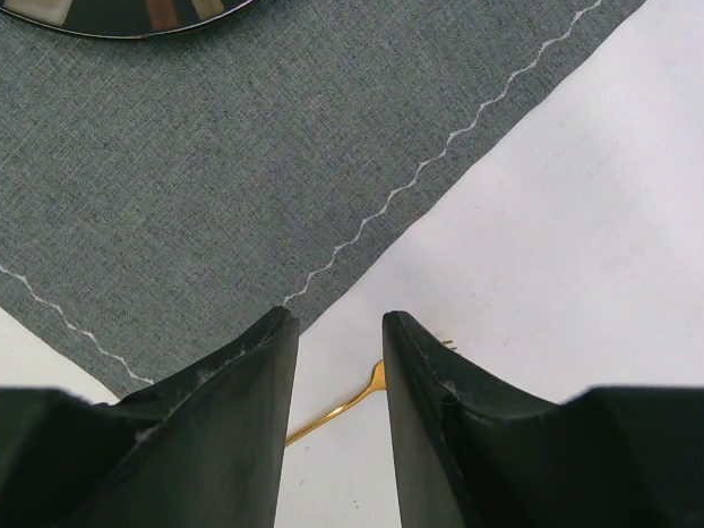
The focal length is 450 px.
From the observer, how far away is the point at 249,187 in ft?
0.790

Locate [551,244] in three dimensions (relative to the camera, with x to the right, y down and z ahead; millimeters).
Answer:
(125, -12, 280)

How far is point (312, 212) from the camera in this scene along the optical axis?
0.252 metres

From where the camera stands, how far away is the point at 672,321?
1.028 ft

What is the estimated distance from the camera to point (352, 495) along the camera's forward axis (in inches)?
12.79

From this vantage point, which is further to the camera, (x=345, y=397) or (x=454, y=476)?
(x=345, y=397)

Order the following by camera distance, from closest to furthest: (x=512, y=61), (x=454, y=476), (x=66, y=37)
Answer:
(x=454, y=476), (x=66, y=37), (x=512, y=61)

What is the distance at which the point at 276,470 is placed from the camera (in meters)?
0.117

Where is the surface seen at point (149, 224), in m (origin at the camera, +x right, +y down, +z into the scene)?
(-0.111, -0.021, 0.241)

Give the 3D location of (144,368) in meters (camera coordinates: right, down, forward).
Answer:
(-0.126, 0.064, 0.267)

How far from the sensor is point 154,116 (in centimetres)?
22.4

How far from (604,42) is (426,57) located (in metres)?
0.101

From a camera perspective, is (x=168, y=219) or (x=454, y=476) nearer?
(x=454, y=476)

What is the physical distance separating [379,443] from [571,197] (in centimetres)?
20.6

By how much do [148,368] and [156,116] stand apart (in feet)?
0.485

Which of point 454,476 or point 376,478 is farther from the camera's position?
point 376,478

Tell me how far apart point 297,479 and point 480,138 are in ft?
0.843

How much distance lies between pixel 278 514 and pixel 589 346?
0.252m

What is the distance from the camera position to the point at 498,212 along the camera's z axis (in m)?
0.268

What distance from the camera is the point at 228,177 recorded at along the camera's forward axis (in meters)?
0.240

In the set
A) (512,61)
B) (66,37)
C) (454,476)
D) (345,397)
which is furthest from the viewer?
(345,397)

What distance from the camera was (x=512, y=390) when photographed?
8.0cm

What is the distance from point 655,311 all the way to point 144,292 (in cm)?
33.5
